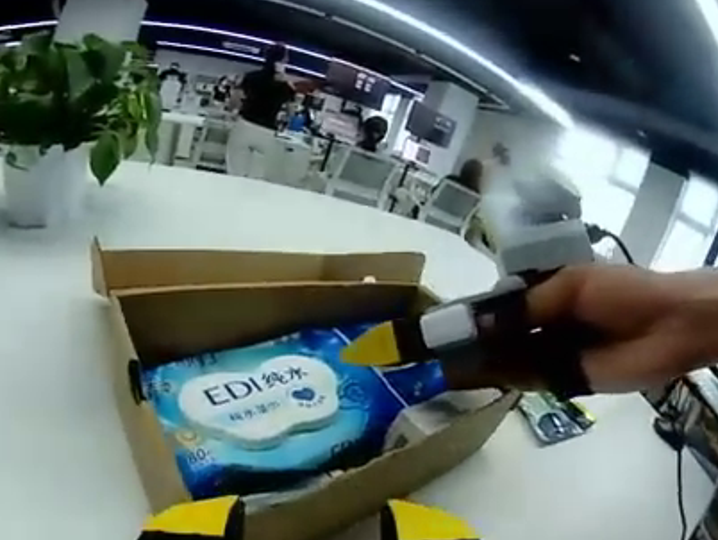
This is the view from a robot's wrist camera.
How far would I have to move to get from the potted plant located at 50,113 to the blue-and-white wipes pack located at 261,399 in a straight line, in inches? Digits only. 17.0
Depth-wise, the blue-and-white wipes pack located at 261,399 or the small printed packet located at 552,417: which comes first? blue-and-white wipes pack
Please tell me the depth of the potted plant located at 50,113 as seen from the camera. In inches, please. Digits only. 12.5
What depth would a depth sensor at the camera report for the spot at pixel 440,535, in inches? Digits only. 2.9
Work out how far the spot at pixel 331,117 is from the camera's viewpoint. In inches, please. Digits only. 123.9
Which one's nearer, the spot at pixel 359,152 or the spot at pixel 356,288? spot at pixel 356,288
